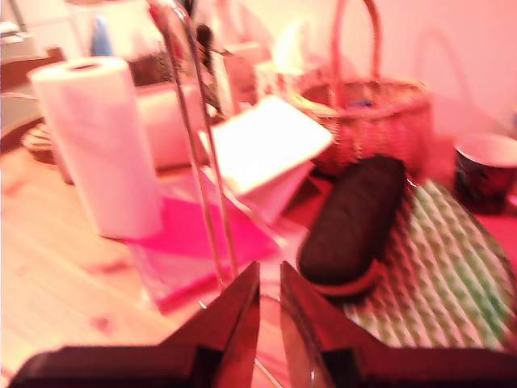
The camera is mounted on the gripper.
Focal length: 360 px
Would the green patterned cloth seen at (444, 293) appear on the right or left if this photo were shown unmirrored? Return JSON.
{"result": "right"}

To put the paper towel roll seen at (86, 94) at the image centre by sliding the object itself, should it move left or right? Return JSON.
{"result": "right"}

